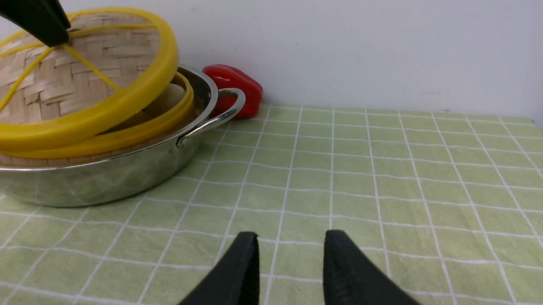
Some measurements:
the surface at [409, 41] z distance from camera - 51.5 cm
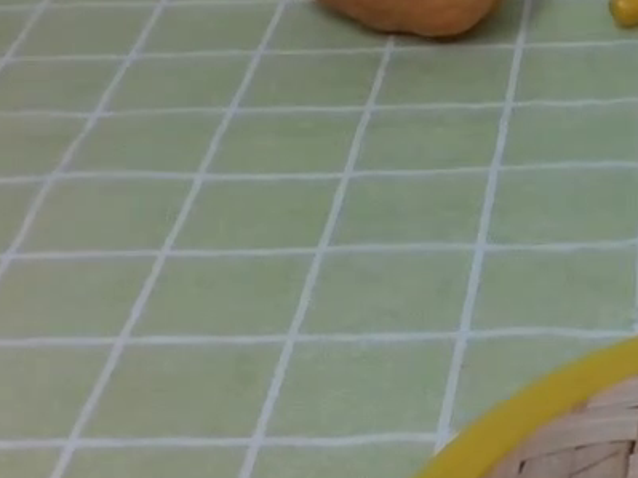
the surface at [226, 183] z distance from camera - 47.5 cm
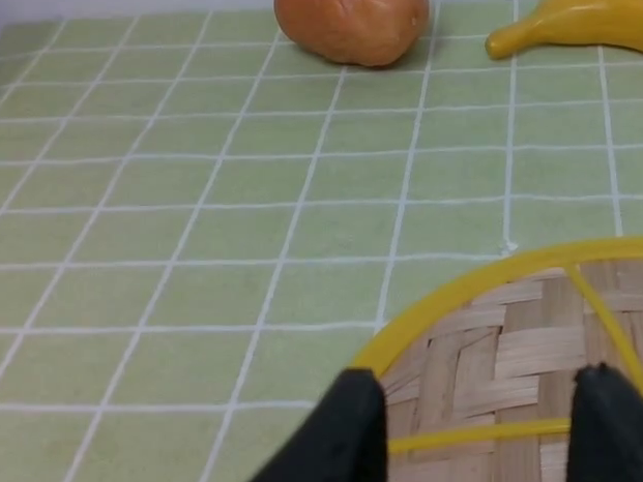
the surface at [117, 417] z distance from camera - 35.0 cm
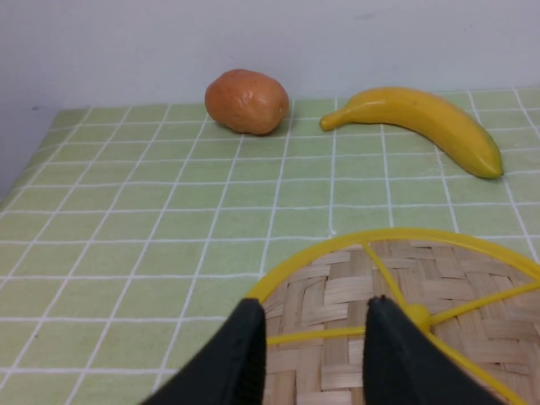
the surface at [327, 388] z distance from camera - 24.5 cm
